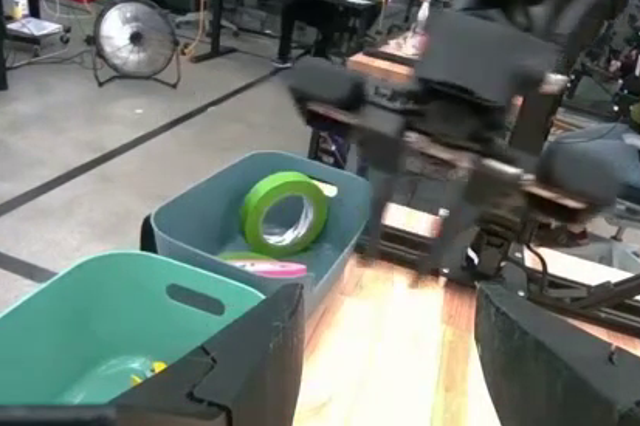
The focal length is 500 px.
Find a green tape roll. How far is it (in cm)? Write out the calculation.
Pixel: (287, 183)
Endpoints: (249, 248), (314, 183)
Size in pixels = sqrt((314 - 249)^2 + (248 - 183)^2) = 92 px
Actual size ≈ 11.8 cm
Depth = focal length * actual size / size in pixels = 500 * 11.8 / 92 = 64.1 cm
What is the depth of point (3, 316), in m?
0.362
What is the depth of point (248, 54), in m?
4.777
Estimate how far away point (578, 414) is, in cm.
6.8
